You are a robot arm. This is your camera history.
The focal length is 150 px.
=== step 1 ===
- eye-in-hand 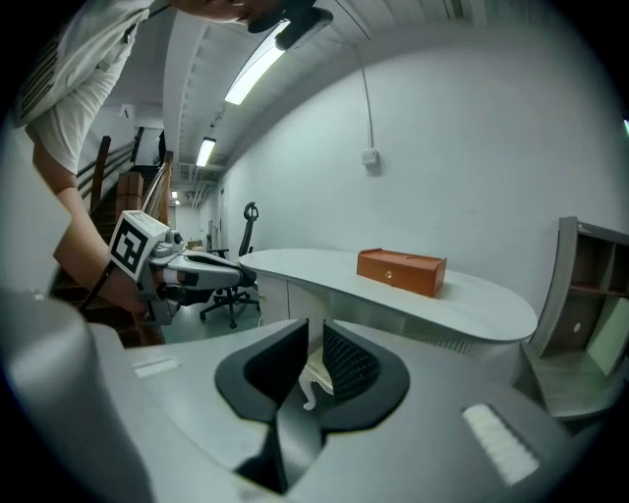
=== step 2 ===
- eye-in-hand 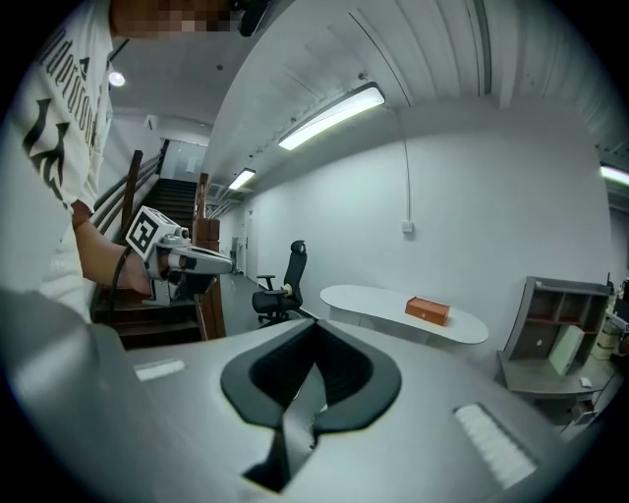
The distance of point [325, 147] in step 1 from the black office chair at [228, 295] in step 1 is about 5.6ft.
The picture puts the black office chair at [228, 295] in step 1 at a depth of 4.7ft.
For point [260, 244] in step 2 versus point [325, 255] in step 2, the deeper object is point [260, 244] in step 2.
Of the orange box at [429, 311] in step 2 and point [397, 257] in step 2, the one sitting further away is point [397, 257] in step 2.
